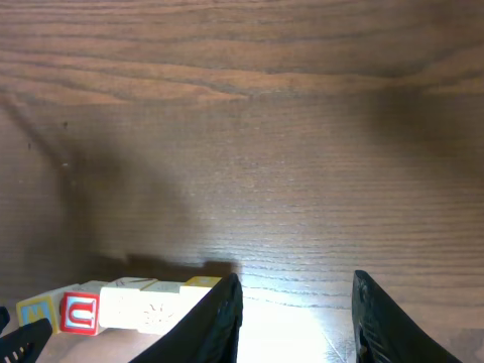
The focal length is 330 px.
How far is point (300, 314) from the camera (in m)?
0.256
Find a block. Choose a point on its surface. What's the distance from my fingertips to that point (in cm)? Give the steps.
Where the fingertips would meet: pixel (289, 300), depth ≈ 9.5 cm
Block: pixel (36, 308), depth ≈ 23.8 cm
Forward = object depth - fingertip depth = 23.8 - 9.5 = 14.3 cm
Right of the fingertips ≈ -18.6 cm
Down from the fingertips ≈ 5.9 cm
Straight-line distance = √(forward² + right² + down²) = √(14.3² + (-18.6)² + 5.9²) = 24.2 cm
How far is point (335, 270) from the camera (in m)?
0.256
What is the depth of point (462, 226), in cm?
24.8
